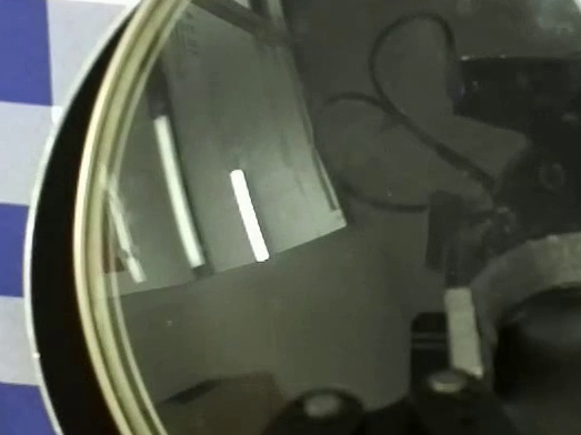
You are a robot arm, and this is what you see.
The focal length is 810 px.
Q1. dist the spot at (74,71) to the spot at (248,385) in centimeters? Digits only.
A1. 16.8

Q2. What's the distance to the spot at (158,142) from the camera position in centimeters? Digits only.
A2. 21.2

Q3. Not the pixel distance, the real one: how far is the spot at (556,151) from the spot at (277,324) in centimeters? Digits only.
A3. 8.3

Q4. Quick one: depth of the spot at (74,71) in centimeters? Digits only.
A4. 33.3

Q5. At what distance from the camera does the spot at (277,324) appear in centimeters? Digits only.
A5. 21.3

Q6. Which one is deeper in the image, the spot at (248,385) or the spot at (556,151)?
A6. spot at (248,385)

